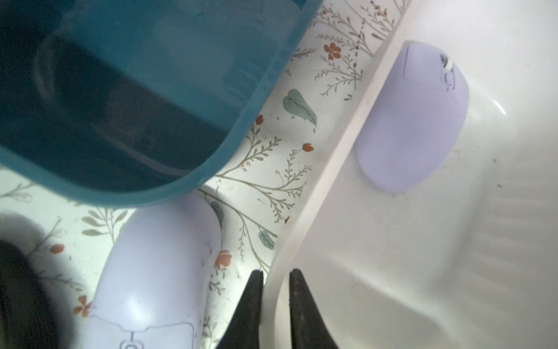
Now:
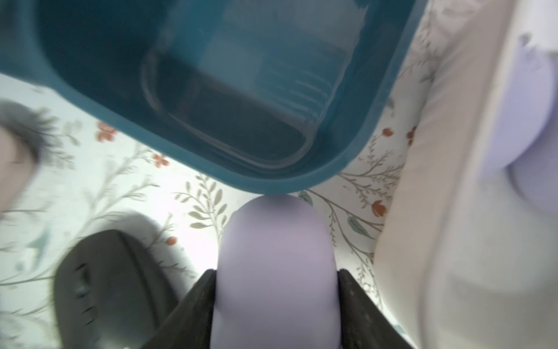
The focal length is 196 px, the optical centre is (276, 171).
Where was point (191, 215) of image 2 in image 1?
[85, 221]
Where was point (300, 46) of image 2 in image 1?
[227, 51]
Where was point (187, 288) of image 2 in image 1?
[70, 302]
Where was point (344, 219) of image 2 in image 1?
[255, 233]
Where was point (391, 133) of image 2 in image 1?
[311, 148]
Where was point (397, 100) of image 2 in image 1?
[319, 115]
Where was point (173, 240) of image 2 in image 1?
[60, 247]
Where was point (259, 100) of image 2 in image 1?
[177, 102]
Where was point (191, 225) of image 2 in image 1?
[83, 232]
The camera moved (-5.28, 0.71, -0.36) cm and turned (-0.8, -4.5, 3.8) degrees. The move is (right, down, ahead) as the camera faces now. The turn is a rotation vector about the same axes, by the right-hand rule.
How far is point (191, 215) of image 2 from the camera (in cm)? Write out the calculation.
Same point in image 1: (85, 221)
Lens distortion: small
With the camera's turn undone = (85, 221) rotated by (0.8, 4.5, -3.8) degrees = (117, 226)
Parallax in x = 117 - 191 = -74 px
Pixels from centre = 117 - 276 = -159 px
Depth = (focal length * move right - pixels from centre * move ahead) / parallax = (196 * (-5.28) - (-159) * (-0.36)) / (-74) = (-1034.88 - 57.24) / (-74) = -1092.12 / (-74) = 14.8 cm
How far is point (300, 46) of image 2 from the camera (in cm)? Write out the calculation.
Same point in image 1: (227, 51)
Lens distortion: small, but non-square pixels can throw off triangulation
Depth by eye ~ 16.1 cm
